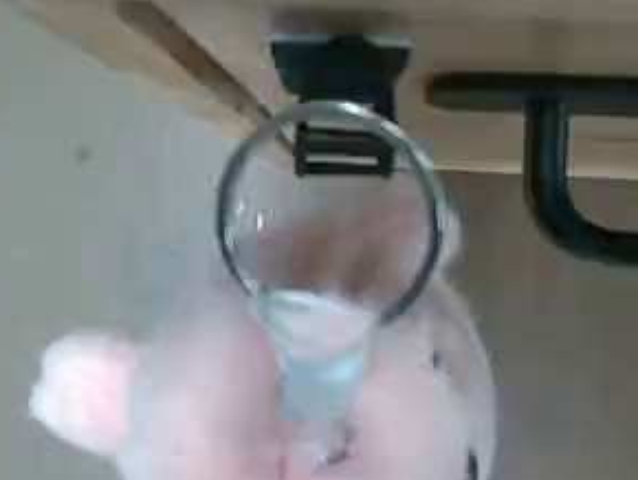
How far is it from pixel (504, 307) over to pixel (172, 153)? Give it in inches. About 7 inches
Report the depth value at pixel (522, 49). Give it in inches. About 5 inches
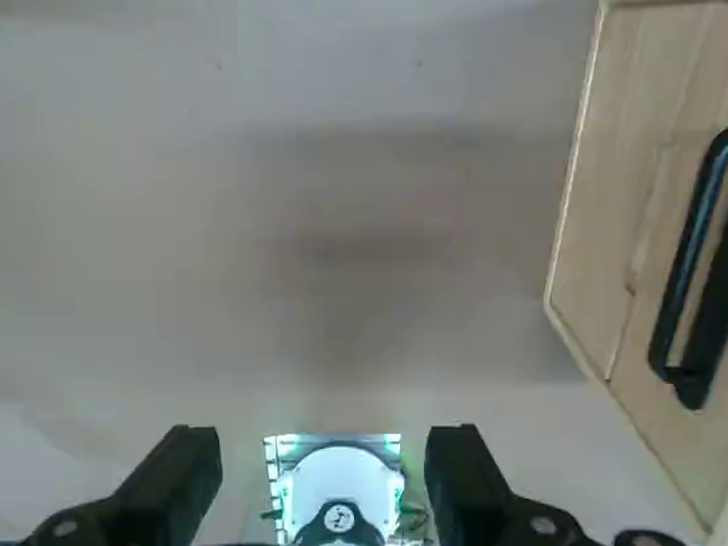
How far is it from pixel (702, 211) over to pixel (261, 43)? Give it in inches. About 15 inches
Report the depth value at pixel (608, 241). Give it in inches. About 17 inches
